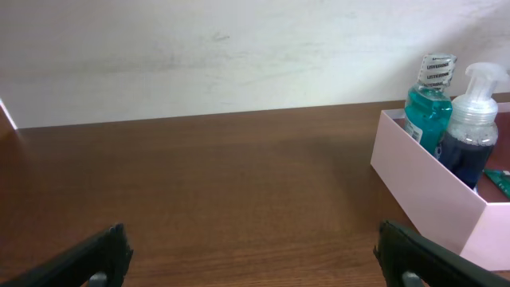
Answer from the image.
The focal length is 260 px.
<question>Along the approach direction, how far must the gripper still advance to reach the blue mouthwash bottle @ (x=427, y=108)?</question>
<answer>212 mm</answer>
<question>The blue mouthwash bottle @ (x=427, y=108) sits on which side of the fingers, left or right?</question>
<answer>Right</answer>
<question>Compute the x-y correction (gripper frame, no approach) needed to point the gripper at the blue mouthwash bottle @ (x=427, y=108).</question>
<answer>197 mm right, 21 mm down</answer>
